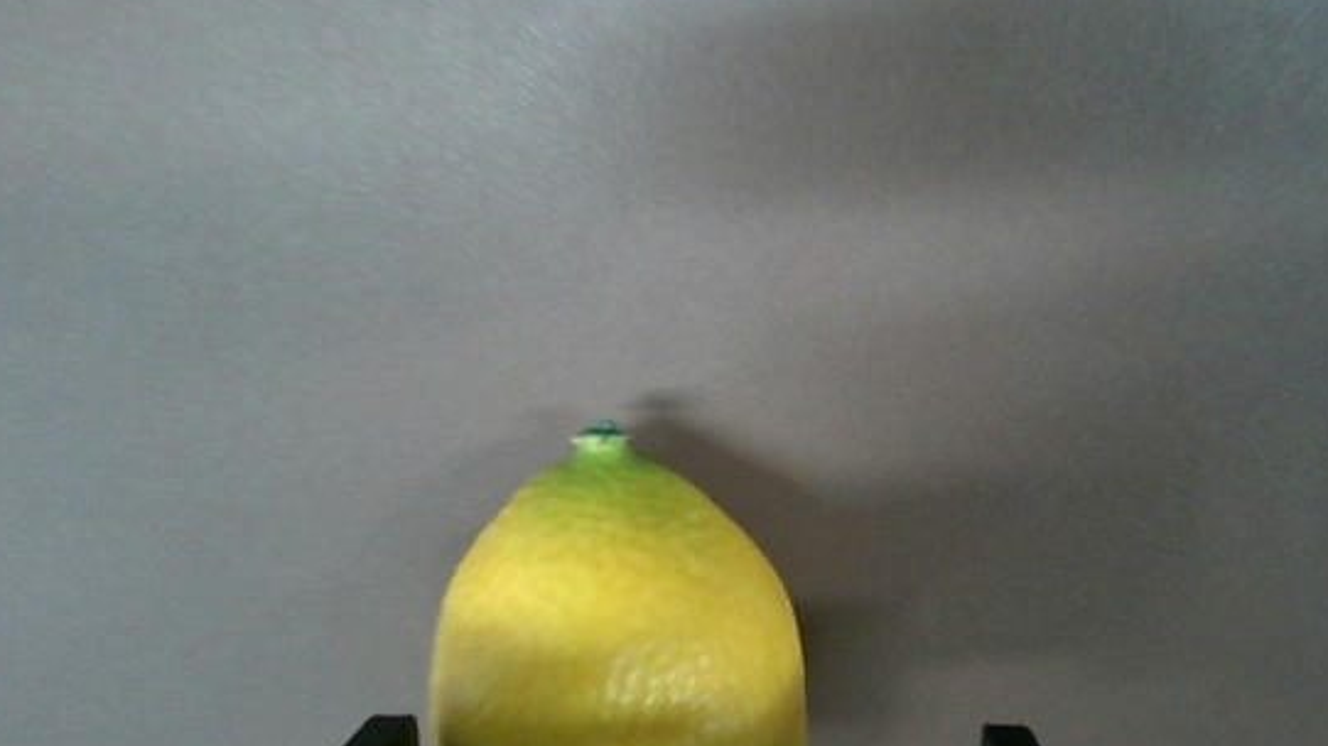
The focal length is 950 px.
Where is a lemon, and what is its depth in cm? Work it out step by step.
Location: (619, 720)
Edges: (434, 711), (804, 686)
Apparent size = √((804 - 434)² + (711 - 686)²) = 371 px
Real size ≈ 5.7 cm
Depth = focal length × real size / apparent size = 950 × 5.7 / 371 = 14.6 cm
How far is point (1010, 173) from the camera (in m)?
0.158
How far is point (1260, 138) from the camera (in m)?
0.153
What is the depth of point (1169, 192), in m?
0.157
